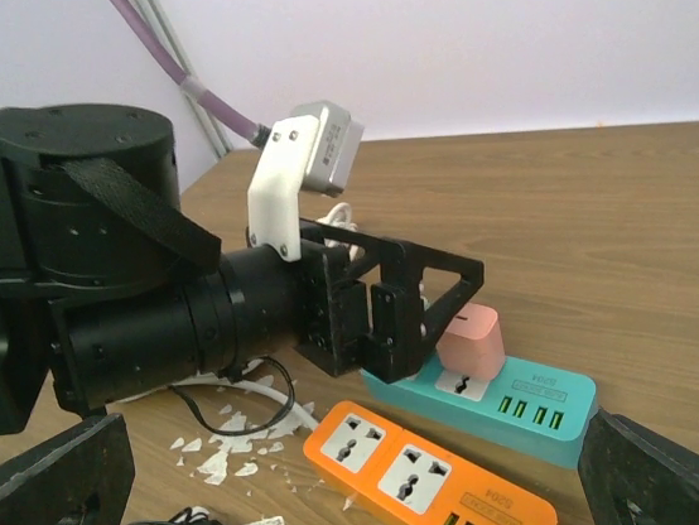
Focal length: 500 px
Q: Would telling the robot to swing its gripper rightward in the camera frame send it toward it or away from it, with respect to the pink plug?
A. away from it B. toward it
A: B
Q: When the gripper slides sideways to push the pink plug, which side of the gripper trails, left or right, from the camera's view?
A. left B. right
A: A
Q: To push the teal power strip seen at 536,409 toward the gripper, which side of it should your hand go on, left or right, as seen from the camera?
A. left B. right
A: B
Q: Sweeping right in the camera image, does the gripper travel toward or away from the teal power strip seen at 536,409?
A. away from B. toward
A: B
